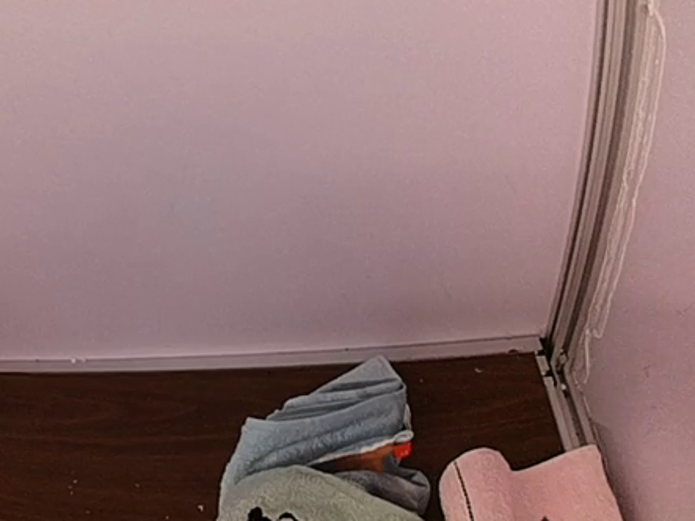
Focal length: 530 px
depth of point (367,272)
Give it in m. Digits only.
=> 0.518
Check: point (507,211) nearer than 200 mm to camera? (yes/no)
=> No
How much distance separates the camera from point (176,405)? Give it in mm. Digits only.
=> 509
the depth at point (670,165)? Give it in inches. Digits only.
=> 14.4
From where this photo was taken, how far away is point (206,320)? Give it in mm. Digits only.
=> 550
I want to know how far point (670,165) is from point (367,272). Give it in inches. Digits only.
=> 11.6
